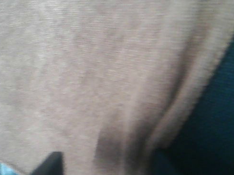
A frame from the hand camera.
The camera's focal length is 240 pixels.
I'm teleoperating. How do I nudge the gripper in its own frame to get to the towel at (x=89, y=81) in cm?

About 1.0 centimetres to the left, 3.6 centimetres up and 3.5 centimetres forward.

